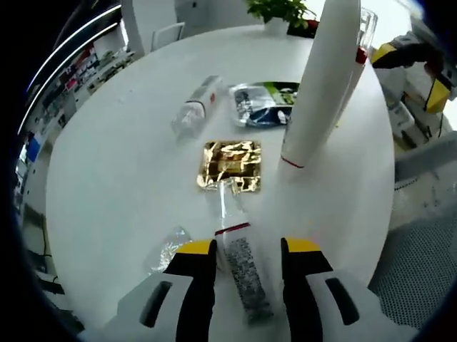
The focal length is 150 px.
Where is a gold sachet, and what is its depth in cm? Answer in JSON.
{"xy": [229, 165], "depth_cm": 16.0}
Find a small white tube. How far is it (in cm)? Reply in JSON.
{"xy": [197, 113], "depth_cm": 17.6}
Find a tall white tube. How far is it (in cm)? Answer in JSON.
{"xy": [321, 78], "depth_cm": 5.2}
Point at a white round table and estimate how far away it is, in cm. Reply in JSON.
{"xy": [115, 171], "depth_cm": 16.2}
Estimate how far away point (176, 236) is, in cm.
12.5
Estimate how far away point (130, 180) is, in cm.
15.4
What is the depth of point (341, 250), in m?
0.114
